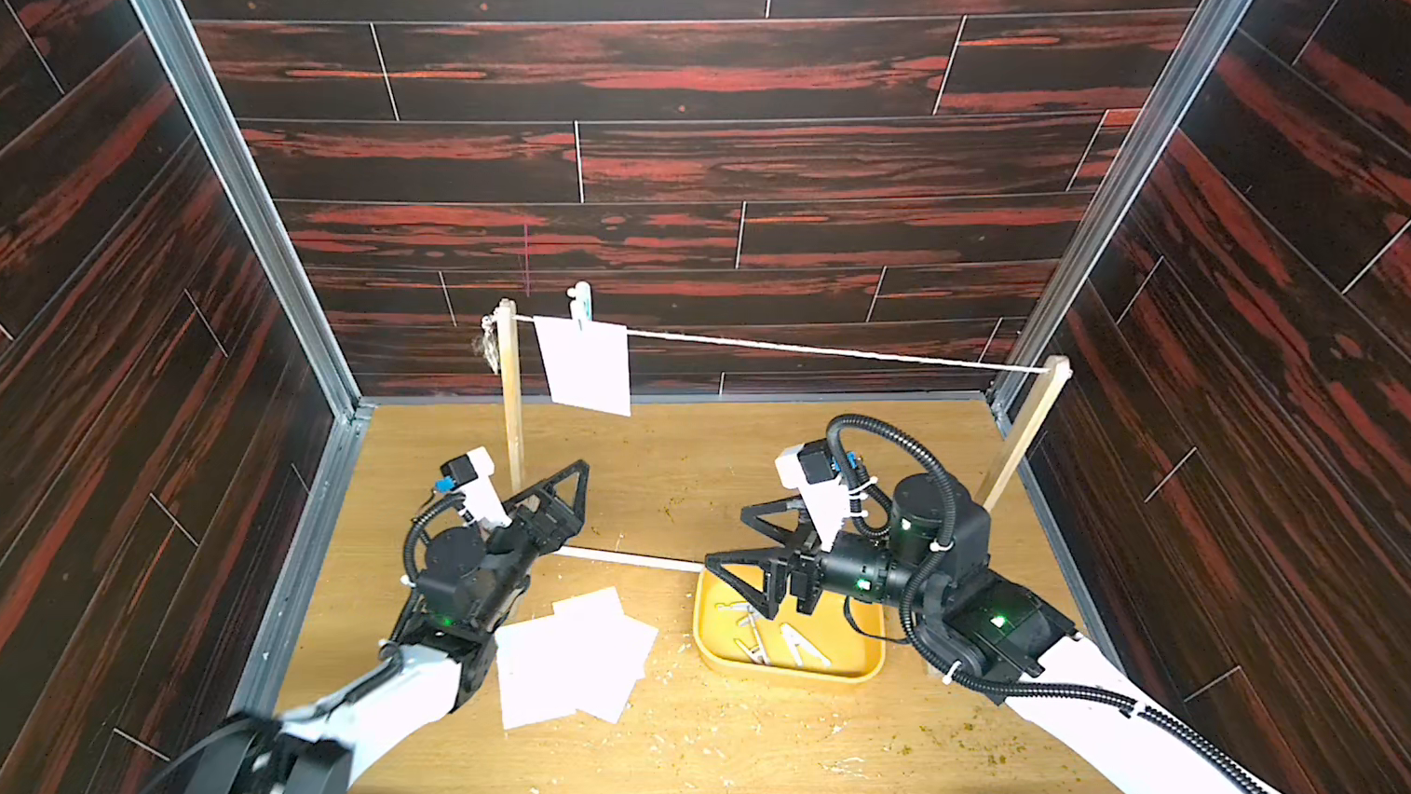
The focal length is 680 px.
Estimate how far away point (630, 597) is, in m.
0.984
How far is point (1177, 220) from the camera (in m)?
0.853
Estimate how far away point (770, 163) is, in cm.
90.6
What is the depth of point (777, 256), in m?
1.023
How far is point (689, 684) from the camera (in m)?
0.904
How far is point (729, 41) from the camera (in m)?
0.789
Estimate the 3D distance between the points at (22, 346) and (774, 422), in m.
0.984
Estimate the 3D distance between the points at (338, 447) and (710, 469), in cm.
66.1
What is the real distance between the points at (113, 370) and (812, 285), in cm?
90.3
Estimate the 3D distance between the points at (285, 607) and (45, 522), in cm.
41.2
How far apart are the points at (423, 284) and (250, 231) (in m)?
0.238
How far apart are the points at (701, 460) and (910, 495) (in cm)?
61.4
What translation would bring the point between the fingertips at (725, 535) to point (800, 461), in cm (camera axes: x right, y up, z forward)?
5.4, 7.2, -8.5
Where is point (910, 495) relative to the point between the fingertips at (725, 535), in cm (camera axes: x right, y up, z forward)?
13.0, 4.5, -13.2
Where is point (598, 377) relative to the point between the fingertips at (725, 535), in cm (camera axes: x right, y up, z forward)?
-12.9, 16.2, 5.0
